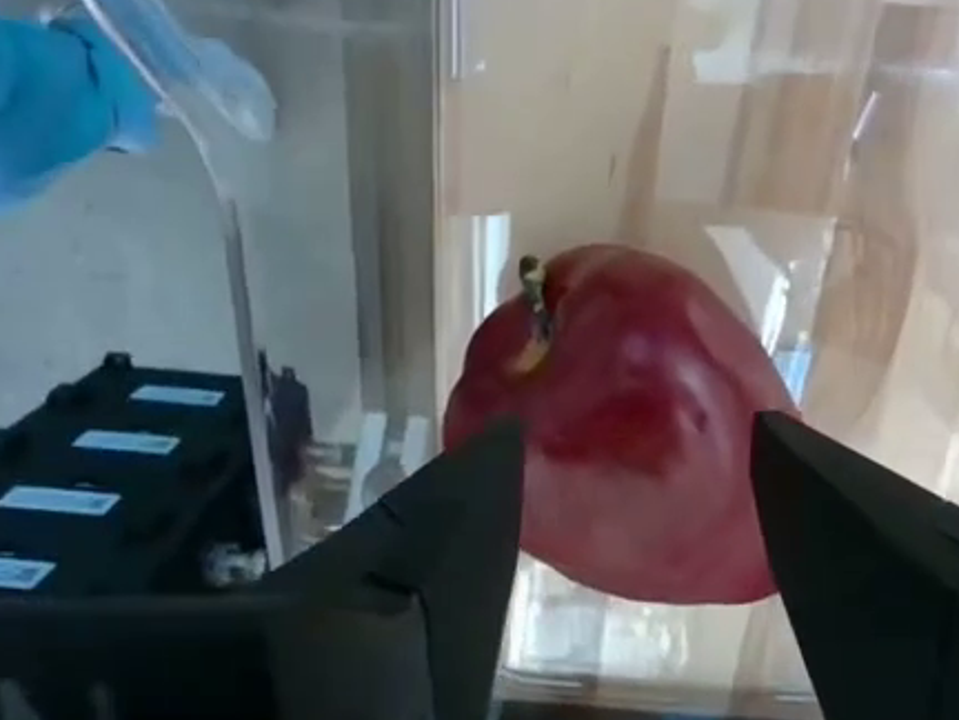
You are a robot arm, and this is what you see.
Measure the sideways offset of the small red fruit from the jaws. About 0.4 centimetres to the left, I think.
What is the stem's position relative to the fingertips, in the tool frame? Move the gripper 2.2 centimetres to the left, 1.2 centimetres up and 4.1 centimetres forward.
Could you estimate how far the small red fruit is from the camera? Somewhere near 12.8 centimetres.
